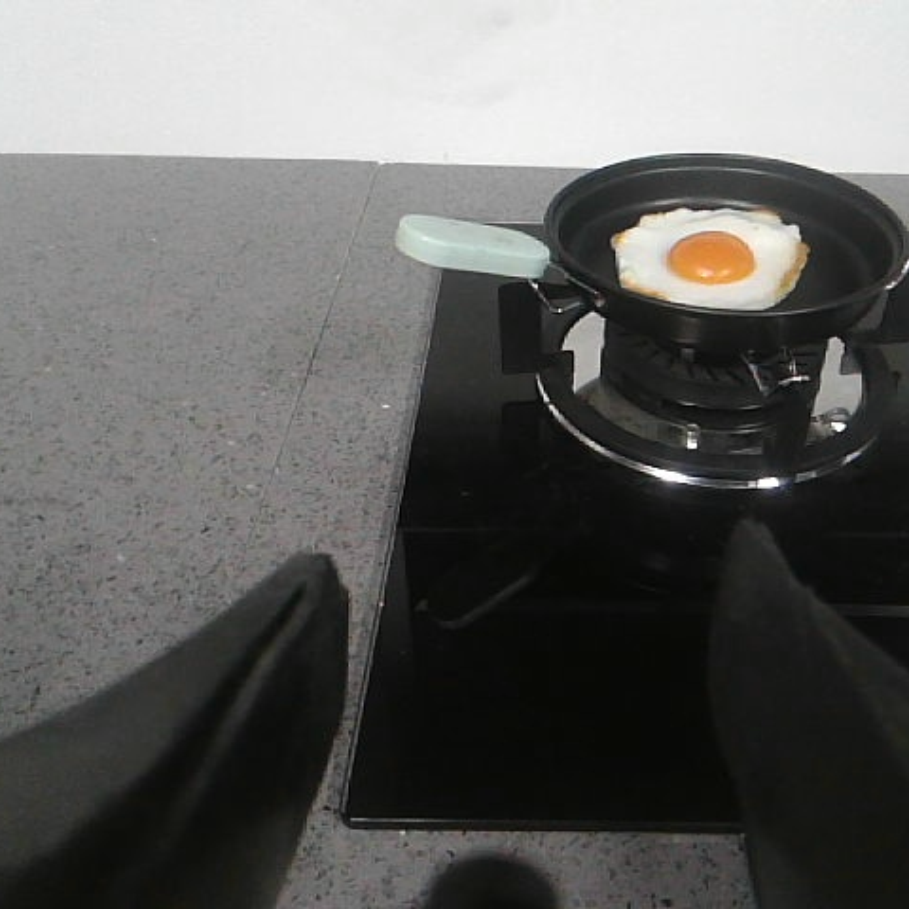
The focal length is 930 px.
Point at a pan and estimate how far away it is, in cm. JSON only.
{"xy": [858, 241], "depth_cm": 44.5}
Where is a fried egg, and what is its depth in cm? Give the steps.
Location: (697, 256)
Edges: (616, 259), (805, 259)
Size in the image = 805 - 616 = 189 px
True size ≈ 8.9 cm
Depth = focal length × true size / size in the image = 930 × 8.9 / 189 = 43.8 cm
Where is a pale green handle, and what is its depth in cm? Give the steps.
Location: (455, 245)
Edges: (396, 236), (549, 259)
Size in the image = √((549 - 396)² + (259 - 236)²) = 155 px
True size ≈ 6.3 cm
Depth = focal length × true size / size in the image = 930 × 6.3 / 155 = 37.8 cm
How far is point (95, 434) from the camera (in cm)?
44.7
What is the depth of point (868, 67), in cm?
65.9
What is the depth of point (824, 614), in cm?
10.0
